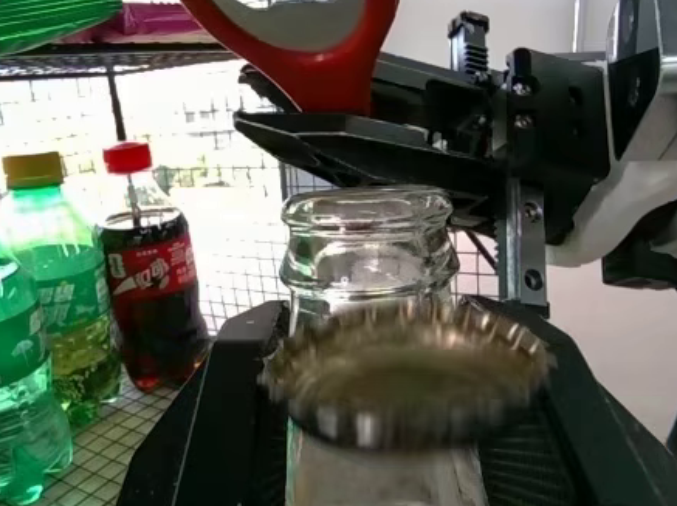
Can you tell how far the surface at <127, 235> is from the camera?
378 millimetres.

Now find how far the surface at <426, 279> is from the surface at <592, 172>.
93 millimetres.

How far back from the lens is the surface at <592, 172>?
159 millimetres.

